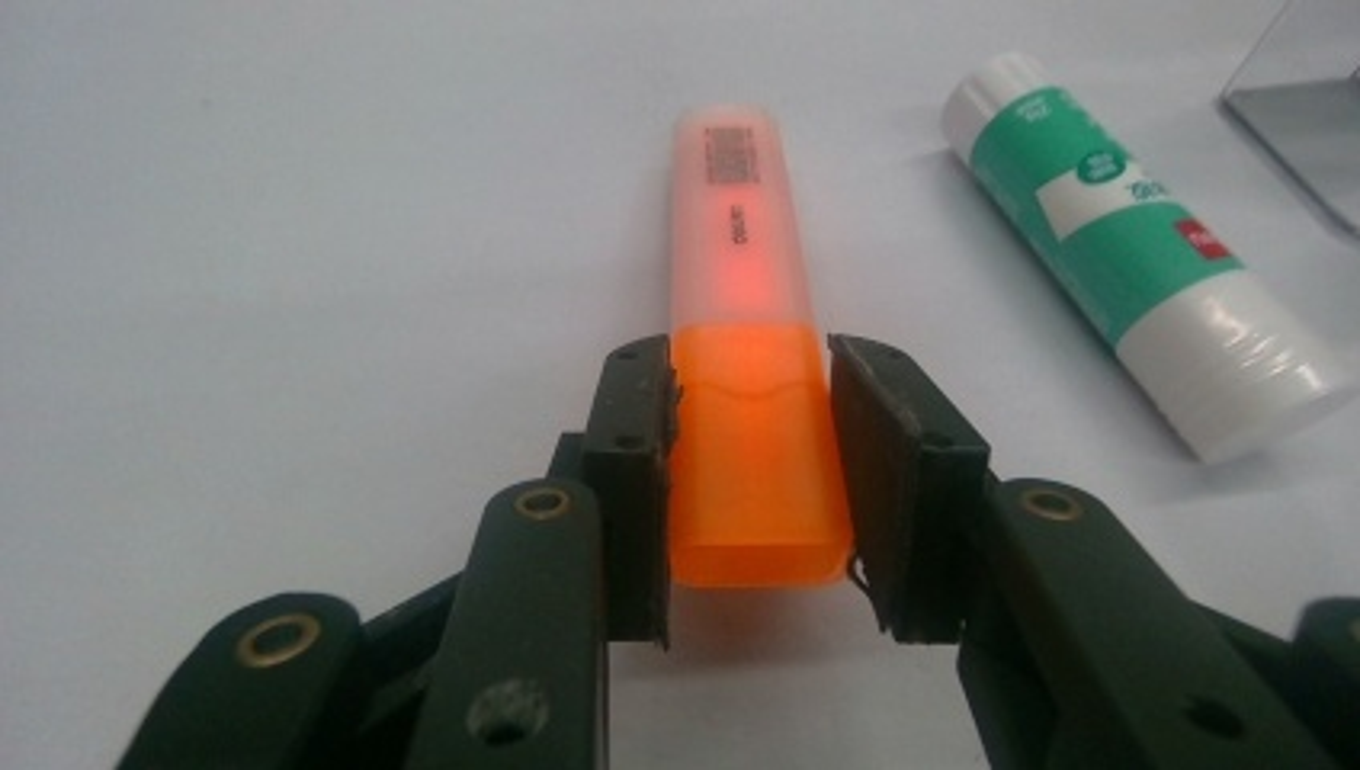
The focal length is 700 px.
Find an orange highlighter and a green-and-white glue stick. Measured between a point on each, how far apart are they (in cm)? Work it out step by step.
Orange highlighter: at (758, 489), depth: about 8.3 cm
Green-and-white glue stick: at (1242, 376), depth: about 11.7 cm
Offset across the image: about 8.7 cm
Depth offset = 11.7 - 8.3 = 3.4 cm
Straight-line distance = sqrt(offset across the image^2 + depth offset^2) = sqrt(8.7^2 + 3.4^2) = 9.3 cm
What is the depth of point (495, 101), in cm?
18.9
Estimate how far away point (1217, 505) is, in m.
0.126
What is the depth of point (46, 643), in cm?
11.1
